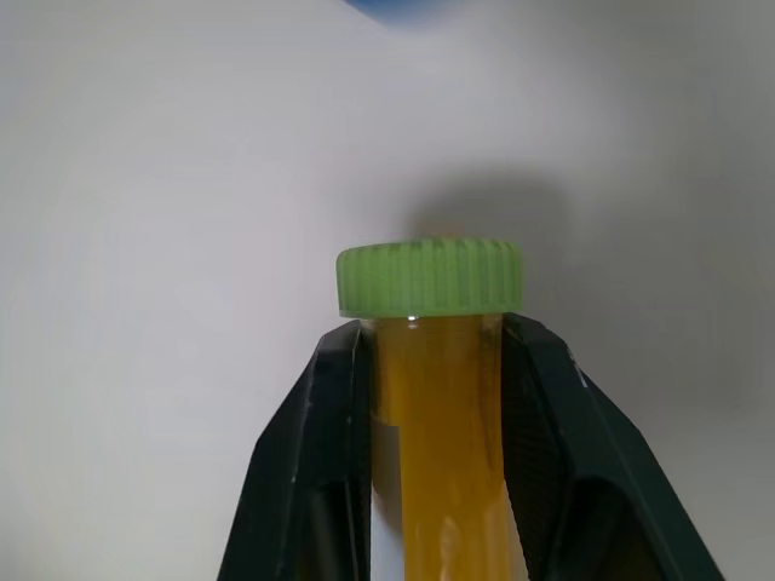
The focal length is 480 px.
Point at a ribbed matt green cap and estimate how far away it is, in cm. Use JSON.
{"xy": [437, 277], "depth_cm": 7.6}
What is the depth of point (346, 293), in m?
0.09
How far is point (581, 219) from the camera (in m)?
0.12
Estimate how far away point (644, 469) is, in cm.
6.1
